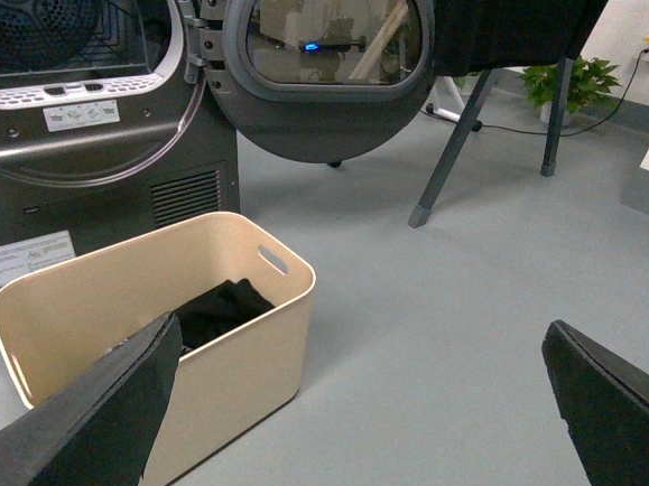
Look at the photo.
### Between the dark garment seen at (220, 310) and the point at (446, 222), which is nearer the lens?
the dark garment seen at (220, 310)

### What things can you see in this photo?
There is a dryer-like machine with its door open, a beige basket with dark cloth in it, dark fabric hanging above grey legs, a green plant, a cable and two dark gripper fingers.

### So how far away from us is the point at (231, 308) in this picture (cm)? Roughly is fine.
76 cm

### Camera-to-point at (603, 442) range (cm)? Roughly is fine.
8 cm

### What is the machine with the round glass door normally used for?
Washing or drying clothes.

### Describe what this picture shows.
A gripper with two dark fingers is over a grey floor, near a beige basket holding dark cloth in front of a laundry machine with its round door open.

